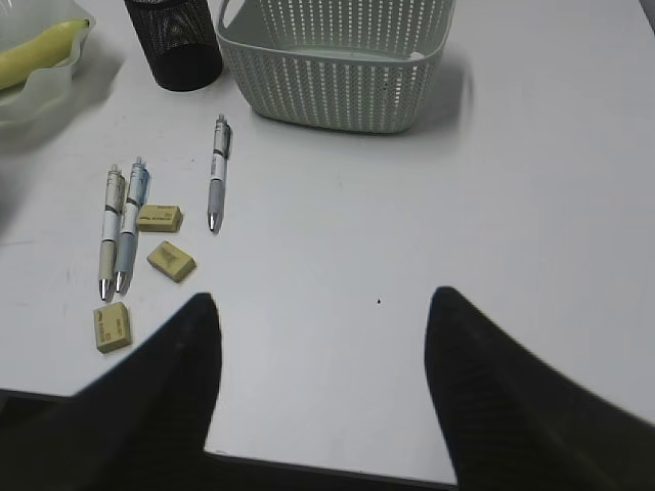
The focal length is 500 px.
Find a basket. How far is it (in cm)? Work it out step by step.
Location: (349, 65)
Edges: (229, 66), (437, 66)
Apparent size = 437 − 229 = 208 px
Real size ≈ 18.1 cm
Depth = focal length × real size ÷ apparent size = 500 × 18.1 ÷ 208 = 43.5 cm
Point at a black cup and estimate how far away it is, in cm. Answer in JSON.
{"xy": [176, 33], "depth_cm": 48.4}
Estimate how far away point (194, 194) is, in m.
0.44
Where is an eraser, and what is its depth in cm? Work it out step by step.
Location: (113, 332)
Edges: (109, 306), (115, 349)
Apparent size = √((115 − 109)² + (349 − 306)²) = 43 px
Real size ≈ 3.2 cm
Depth = focal length × real size ÷ apparent size = 500 × 3.2 ÷ 43 = 37.2 cm
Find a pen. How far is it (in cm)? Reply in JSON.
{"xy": [139, 176], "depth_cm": 45.0}
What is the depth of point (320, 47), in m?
0.55
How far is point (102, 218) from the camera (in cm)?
43.3
